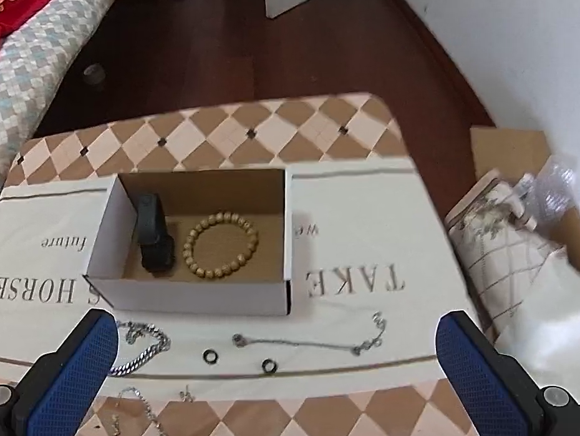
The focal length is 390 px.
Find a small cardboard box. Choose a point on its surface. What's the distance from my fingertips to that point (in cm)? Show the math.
Where the fingertips would meet: at (279, 308), depth ~ 12.9 cm
Small cardboard box: at (256, 290), depth ~ 30.2 cm
Forward = object depth - fingertip depth = 30.2 - 12.9 = 17.3 cm
Right of the fingertips ~ -1.8 cm
Down from the fingertips ~ 3.3 cm
Total distance = sqrt(forward**2 + right**2 + down**2) = sqrt(17.3**2 + (-1.8)**2 + 3.3**2) = 17.7 cm
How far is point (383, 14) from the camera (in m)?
1.66
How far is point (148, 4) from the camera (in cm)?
185.9
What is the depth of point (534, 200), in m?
0.73
